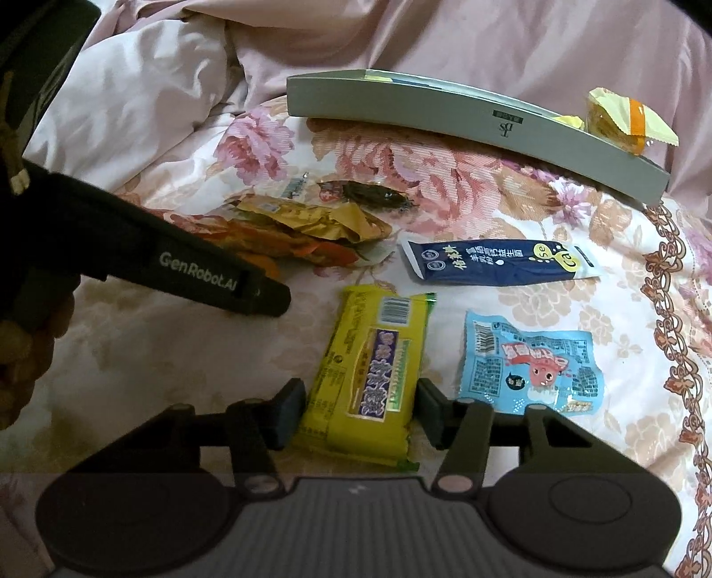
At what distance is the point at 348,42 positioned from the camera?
0.368m

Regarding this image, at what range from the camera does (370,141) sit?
26.7 centimetres

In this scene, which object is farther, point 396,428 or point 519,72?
point 519,72

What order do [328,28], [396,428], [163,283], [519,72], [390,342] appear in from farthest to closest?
[519,72], [328,28], [390,342], [396,428], [163,283]

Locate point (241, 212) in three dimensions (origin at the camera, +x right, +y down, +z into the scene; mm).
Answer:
(-84, -70, 220)

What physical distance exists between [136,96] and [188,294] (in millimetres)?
292

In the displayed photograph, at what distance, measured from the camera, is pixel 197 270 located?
0.298 feet

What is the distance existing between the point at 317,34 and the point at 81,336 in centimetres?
45.1

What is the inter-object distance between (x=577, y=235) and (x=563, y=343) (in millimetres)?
124

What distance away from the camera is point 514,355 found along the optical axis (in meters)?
0.168

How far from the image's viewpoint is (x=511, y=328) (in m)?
0.187

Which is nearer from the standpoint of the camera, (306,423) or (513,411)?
(306,423)

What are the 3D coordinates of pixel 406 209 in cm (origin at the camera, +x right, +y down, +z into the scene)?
(3.9, -8.2, 25.8)

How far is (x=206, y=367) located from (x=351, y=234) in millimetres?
120

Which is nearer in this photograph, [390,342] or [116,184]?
[390,342]

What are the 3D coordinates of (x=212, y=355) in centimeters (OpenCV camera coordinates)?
(-8.0, 2.5, 16.7)

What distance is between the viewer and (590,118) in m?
0.185

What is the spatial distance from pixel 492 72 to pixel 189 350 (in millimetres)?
569

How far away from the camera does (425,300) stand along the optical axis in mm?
184

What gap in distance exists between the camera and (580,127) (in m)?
0.329

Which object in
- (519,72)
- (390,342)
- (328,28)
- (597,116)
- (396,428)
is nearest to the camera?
(396,428)

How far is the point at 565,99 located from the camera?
38.7cm

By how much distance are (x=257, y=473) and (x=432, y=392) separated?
78 millimetres
